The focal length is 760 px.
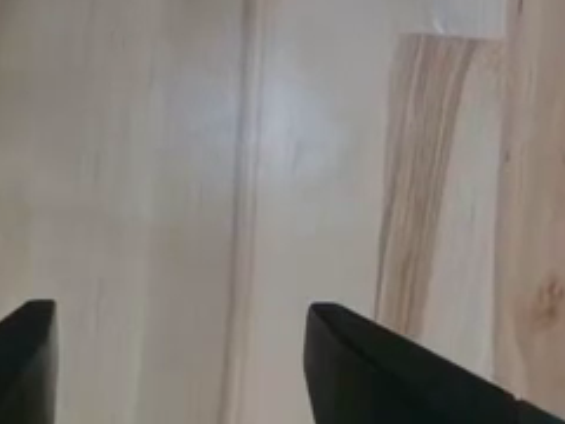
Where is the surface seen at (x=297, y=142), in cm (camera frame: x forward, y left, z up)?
(29.7, -0.4, 2.6)

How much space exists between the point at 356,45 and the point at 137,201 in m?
0.10

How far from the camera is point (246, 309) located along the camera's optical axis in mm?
293

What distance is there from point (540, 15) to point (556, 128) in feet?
0.14

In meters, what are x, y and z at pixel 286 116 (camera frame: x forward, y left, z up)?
(0.296, 0.000, 0.036)

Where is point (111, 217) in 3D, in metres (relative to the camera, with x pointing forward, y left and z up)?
(0.281, 0.064, -0.002)

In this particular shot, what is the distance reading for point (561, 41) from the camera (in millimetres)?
319

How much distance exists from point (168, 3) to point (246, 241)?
9.5 cm

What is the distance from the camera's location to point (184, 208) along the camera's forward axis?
0.943 feet

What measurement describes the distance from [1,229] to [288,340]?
0.12 metres

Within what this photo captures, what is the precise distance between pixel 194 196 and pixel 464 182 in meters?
0.10

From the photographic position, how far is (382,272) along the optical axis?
0.30 meters

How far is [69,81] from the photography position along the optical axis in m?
0.28

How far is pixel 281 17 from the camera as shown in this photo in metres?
0.29

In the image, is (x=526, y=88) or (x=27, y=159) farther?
(x=526, y=88)

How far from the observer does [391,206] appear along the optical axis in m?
0.30

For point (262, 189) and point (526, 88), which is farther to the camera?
point (526, 88)

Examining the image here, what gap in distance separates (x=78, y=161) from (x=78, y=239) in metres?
0.03

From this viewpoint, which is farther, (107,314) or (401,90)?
(401,90)

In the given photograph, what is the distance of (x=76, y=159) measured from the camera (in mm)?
278

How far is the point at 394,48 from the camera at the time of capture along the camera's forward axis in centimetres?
30.5
